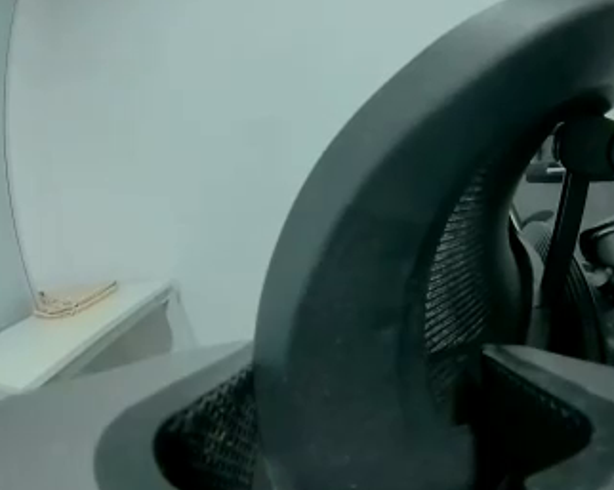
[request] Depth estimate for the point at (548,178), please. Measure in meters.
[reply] Approximately 0.60 metres.
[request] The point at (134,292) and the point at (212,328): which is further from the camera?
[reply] The point at (212,328).
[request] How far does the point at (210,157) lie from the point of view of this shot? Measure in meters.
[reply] Approximately 1.20 metres.
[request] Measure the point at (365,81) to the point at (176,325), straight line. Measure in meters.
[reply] Approximately 1.36 metres.
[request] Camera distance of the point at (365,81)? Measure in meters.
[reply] Approximately 1.08 metres.
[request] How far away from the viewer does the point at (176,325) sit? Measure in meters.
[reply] Approximately 1.30 metres.
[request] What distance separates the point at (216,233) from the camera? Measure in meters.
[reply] Approximately 1.27 metres.
